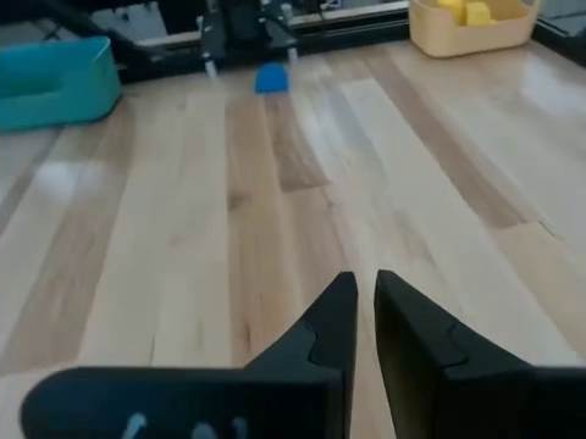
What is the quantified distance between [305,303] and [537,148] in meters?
0.241

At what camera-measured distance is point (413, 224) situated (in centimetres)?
27.1

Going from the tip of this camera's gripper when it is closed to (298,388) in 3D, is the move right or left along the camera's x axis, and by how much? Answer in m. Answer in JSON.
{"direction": "left", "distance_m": 0.020}

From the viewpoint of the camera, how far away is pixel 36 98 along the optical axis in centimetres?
42.5

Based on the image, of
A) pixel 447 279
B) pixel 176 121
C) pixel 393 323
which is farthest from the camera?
pixel 176 121

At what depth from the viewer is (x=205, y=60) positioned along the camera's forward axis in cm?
50.3

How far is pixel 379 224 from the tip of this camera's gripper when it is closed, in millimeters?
173

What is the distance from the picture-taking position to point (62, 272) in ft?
0.935

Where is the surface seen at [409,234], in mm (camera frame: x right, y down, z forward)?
(80, 11, 264)

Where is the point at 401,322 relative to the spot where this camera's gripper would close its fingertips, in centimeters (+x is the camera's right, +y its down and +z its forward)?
(0.2, 0.3, -2.6)

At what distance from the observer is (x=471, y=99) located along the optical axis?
39.0 centimetres

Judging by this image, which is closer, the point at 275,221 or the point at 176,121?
the point at 275,221

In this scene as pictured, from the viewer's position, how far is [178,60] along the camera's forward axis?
520 mm

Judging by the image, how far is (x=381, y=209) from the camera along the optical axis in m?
0.287

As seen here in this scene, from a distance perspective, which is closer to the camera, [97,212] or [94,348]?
[94,348]

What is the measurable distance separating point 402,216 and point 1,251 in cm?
29.8

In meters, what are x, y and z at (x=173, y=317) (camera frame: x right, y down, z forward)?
(-0.071, 0.059, 0.243)

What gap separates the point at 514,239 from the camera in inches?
9.76

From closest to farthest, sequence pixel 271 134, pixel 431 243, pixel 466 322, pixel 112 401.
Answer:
pixel 112 401 → pixel 466 322 → pixel 431 243 → pixel 271 134

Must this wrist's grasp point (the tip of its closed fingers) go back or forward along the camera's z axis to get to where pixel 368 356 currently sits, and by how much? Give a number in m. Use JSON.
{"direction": "forward", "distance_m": 0.097}

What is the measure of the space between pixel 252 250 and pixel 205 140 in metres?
0.165

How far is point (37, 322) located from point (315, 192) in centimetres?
20.4

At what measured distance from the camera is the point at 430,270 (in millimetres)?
240

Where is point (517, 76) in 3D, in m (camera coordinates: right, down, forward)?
(0.249, -0.160, 0.416)

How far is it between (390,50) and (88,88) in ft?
1.186

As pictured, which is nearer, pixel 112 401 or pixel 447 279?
pixel 112 401

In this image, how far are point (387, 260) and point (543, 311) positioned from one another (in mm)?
93
